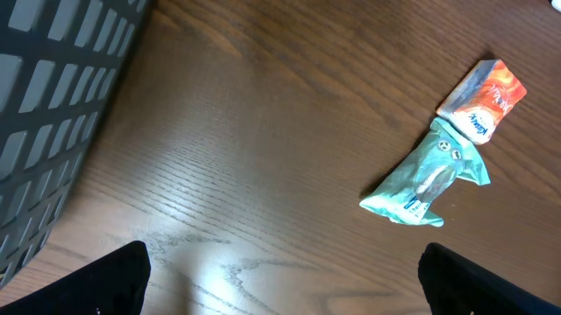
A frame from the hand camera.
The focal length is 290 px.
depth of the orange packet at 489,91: 27.9 cm.
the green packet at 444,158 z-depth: 28.4 cm.
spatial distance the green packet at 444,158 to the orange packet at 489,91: 7.9 cm.
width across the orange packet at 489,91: 7.3 cm.
